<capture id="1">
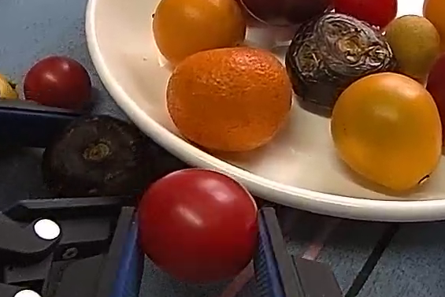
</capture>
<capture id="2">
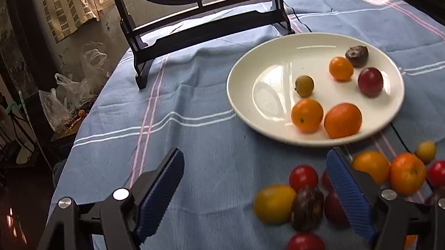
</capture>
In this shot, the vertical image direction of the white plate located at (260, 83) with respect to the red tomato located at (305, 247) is up.
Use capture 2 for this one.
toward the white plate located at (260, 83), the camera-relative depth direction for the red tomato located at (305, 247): farther
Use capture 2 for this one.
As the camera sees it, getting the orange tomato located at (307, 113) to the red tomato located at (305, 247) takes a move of 2 cm to the left, 10 cm down and 10 cm back.
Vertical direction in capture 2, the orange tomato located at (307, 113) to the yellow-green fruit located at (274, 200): down.
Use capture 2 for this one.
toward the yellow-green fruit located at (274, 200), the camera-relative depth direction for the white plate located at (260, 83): closer
